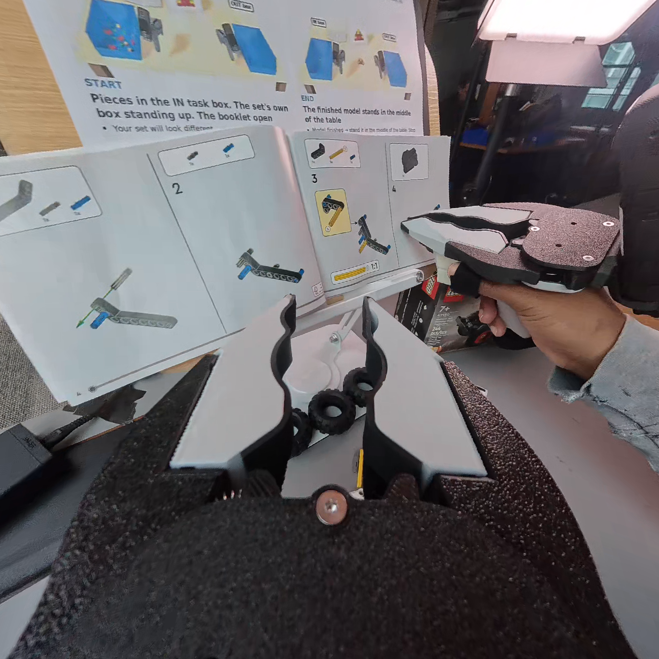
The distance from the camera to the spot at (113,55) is 14.9 cm.
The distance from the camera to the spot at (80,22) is 14.0 cm.
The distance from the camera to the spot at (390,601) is 4.1 cm.
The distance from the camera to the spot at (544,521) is 5.4 cm.
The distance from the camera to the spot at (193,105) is 17.1 cm.
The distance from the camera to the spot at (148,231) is 16.2 cm.
